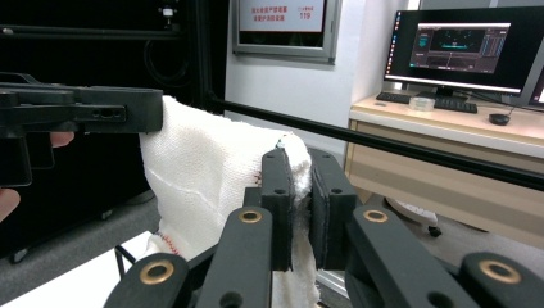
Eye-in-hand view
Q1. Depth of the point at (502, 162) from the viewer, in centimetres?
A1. That's 100.3 centimetres.

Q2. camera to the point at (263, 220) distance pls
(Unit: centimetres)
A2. It's roughly 6.6 centimetres from the lens.

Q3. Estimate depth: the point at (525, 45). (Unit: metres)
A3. 1.175 metres, roughly.

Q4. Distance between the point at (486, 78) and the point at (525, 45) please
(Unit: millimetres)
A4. That's roughly 172 millimetres.

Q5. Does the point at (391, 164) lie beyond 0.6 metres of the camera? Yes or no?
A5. Yes

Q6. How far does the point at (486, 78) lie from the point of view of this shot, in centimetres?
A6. Roughly 128.2 centimetres from the viewpoint.

